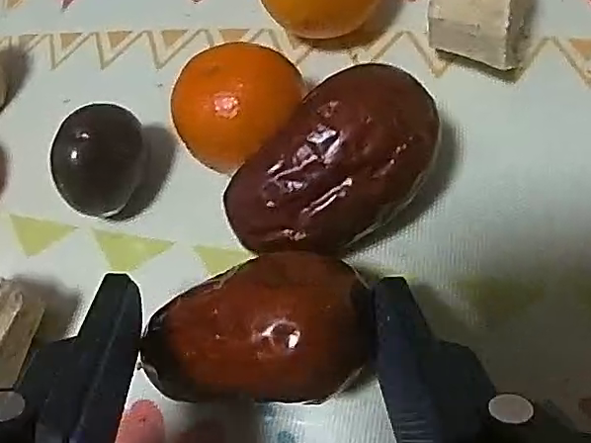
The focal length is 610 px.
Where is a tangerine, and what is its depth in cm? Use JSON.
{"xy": [234, 95], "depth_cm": 13.6}
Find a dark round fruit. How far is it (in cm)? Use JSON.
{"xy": [97, 152], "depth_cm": 14.6}
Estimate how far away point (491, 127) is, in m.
0.144
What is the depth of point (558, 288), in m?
0.118
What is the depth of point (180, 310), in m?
0.115
